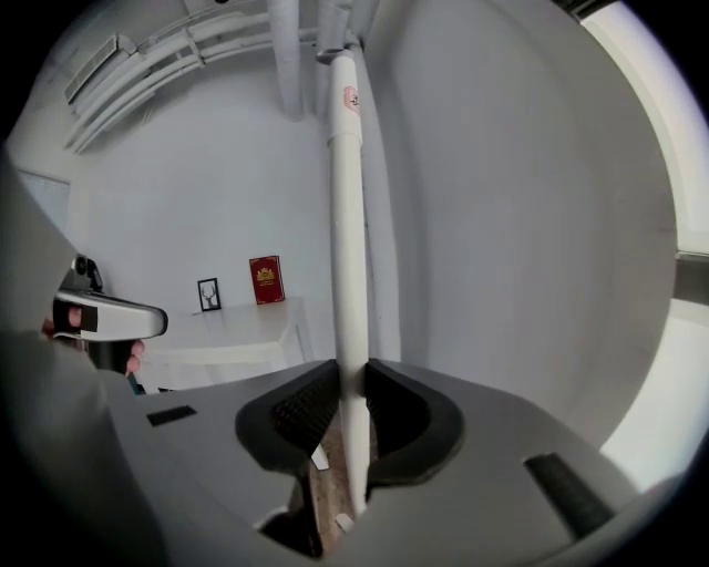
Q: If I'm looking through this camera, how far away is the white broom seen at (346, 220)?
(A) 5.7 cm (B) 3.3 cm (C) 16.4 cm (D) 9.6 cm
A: D
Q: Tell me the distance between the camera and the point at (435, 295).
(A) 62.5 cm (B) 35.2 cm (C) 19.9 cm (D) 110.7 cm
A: A
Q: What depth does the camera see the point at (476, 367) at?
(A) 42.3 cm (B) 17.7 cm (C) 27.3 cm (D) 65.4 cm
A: A
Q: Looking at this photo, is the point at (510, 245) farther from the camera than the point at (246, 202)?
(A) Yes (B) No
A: B
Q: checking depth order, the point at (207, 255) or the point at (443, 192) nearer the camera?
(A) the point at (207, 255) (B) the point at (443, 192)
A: B
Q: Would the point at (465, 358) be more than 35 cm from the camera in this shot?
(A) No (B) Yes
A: B
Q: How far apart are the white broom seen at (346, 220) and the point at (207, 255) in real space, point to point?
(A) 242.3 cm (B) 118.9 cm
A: B
